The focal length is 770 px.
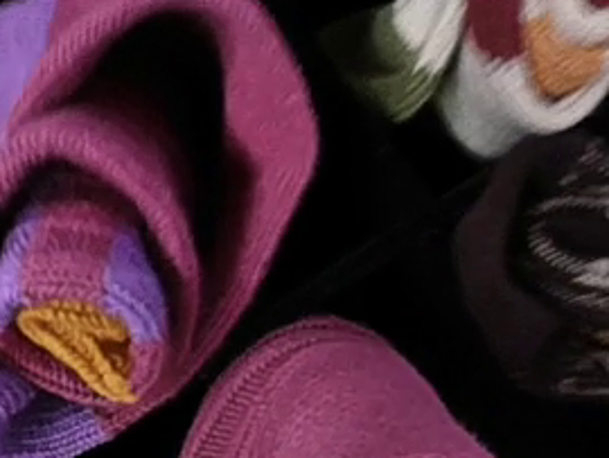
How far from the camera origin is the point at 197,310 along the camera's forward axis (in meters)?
0.114

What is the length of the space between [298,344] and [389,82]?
5.8 centimetres

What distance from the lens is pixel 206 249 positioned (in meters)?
0.126

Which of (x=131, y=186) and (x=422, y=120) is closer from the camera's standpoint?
(x=131, y=186)

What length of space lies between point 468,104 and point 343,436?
72 millimetres

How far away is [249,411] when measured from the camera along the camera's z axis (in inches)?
4.41

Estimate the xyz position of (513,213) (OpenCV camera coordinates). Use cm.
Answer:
(3.5, -0.2, 12.5)

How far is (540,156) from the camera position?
0.411ft

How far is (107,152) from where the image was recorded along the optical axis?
101 millimetres

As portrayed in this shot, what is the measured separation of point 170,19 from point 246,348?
2.14 inches

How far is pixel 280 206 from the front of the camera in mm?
121

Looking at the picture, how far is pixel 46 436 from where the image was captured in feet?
0.372

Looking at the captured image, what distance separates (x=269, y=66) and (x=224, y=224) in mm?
28

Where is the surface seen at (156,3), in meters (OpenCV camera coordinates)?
(-0.022, -0.032, 0.107)

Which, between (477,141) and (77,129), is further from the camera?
(477,141)

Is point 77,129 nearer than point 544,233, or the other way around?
point 77,129

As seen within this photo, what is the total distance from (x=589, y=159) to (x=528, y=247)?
0.019 m

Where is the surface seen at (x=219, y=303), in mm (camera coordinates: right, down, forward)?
(-13, 12, 119)

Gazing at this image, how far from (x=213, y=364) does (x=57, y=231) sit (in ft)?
0.116

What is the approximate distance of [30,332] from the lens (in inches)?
4.09

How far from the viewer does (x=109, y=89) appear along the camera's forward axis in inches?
4.78

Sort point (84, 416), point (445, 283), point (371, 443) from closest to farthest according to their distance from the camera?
point (371, 443), point (84, 416), point (445, 283)

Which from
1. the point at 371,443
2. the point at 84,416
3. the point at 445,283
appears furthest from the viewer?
the point at 445,283
